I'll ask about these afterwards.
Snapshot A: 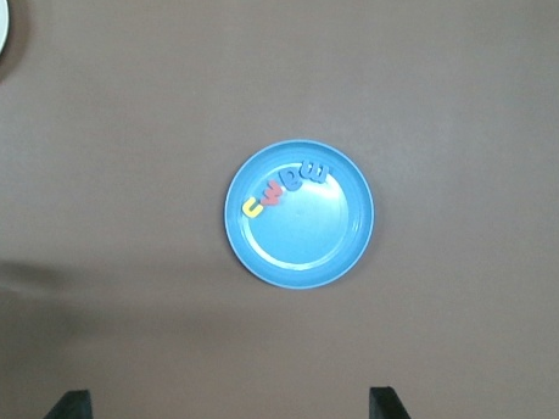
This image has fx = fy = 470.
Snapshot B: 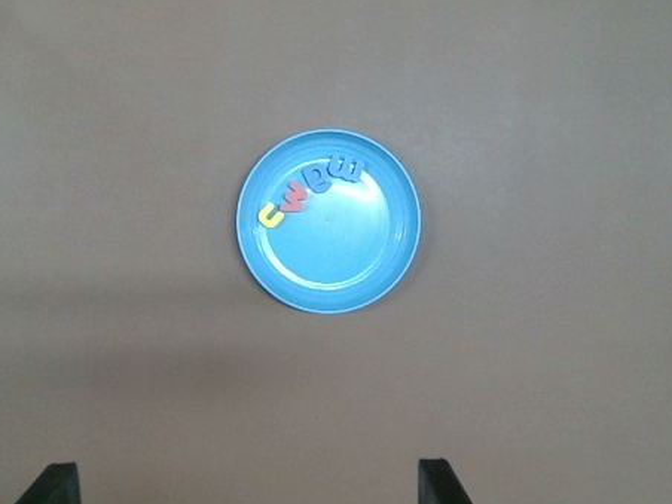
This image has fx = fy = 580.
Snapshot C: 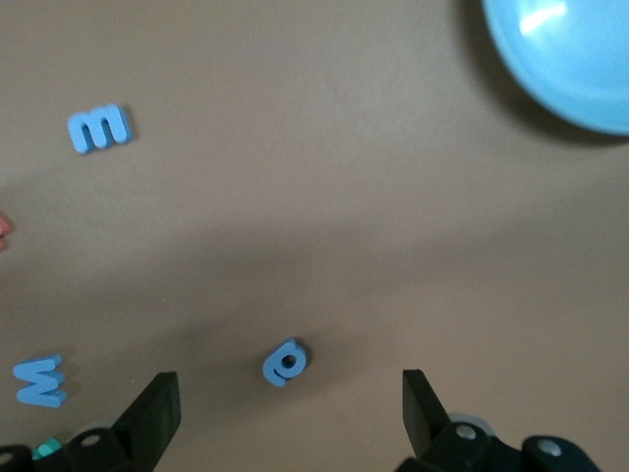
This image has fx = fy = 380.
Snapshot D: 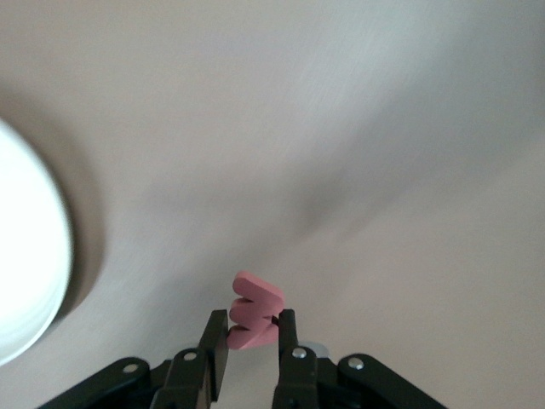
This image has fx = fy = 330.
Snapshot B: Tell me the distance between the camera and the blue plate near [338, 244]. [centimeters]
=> 63.9
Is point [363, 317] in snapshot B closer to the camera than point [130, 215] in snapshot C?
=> No.
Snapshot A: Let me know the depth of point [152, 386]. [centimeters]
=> 65.0
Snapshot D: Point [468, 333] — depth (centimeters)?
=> 24.7
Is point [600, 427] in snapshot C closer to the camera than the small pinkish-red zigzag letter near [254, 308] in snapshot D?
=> No.
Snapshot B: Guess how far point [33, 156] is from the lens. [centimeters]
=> 61.7
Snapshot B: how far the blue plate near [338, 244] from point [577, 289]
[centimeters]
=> 27.3
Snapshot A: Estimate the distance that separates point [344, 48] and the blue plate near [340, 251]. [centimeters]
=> 27.5
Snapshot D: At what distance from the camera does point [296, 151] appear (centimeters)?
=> 22.8
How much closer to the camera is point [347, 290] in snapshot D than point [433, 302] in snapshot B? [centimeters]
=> 41.2
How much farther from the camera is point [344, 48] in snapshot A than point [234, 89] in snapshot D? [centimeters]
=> 42.5
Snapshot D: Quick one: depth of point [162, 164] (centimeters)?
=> 23.1
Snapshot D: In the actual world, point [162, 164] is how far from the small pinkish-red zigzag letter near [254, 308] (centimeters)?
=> 13.1
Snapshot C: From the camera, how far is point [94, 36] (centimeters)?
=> 24.4
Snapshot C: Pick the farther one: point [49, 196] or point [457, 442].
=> point [49, 196]
